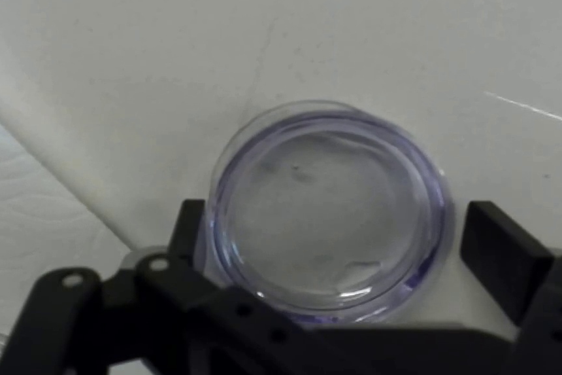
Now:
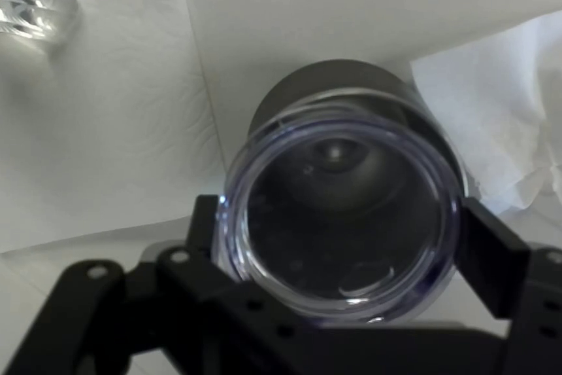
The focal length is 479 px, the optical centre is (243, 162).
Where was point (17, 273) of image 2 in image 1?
out of view
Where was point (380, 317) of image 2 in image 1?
moved
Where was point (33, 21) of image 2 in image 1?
out of view
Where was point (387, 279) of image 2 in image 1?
moved
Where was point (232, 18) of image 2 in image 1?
hidden
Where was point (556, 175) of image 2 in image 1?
out of view
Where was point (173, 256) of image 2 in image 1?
on the gripper
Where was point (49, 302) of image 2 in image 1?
on the gripper
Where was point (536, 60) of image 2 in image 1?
out of view
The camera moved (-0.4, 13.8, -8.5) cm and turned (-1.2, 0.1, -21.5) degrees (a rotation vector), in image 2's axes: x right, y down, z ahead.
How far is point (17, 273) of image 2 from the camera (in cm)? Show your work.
Match in image 1: out of view, so can't triangulate
Estimated depth ≈ 33.4 cm
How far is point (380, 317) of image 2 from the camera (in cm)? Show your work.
Match in image 1: it moved, so can't triangulate
Estimated depth ≈ 17.1 cm
